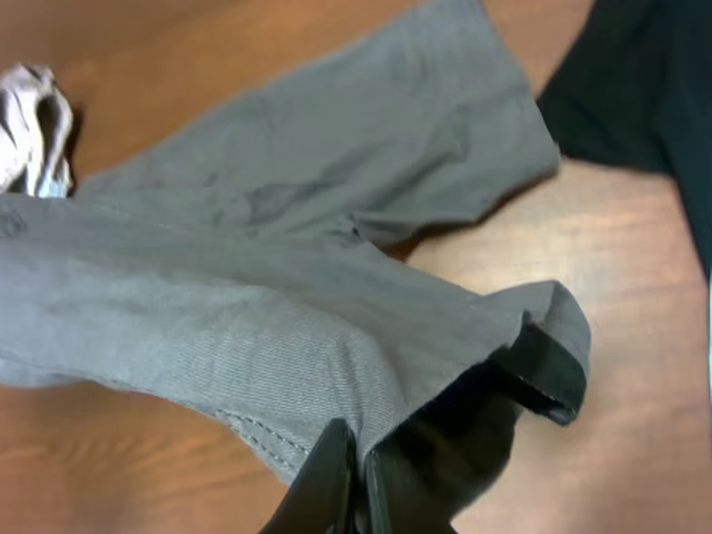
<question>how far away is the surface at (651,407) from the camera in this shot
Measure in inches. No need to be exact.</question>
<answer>15 inches</answer>
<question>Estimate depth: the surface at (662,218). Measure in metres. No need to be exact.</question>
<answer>0.40 metres</answer>
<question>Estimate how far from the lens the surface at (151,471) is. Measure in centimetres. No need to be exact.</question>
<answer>54 centimetres</answer>
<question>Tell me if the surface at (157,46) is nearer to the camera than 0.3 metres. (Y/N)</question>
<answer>N</answer>
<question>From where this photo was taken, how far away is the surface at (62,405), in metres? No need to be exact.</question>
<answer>0.61 metres</answer>
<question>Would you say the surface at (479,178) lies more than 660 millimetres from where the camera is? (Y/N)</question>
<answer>N</answer>
